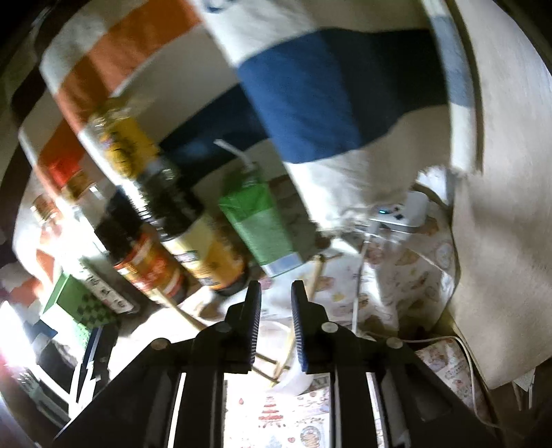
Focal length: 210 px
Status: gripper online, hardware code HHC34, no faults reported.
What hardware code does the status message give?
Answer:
HHC34
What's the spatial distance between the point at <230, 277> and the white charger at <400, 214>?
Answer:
Looks like 193 mm.
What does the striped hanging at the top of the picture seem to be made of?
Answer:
Fabric
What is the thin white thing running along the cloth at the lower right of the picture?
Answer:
A cable
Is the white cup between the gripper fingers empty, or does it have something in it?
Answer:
It has sticks in it
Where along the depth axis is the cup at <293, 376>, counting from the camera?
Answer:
I'd say 182 mm.
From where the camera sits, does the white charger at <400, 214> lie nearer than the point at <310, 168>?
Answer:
no
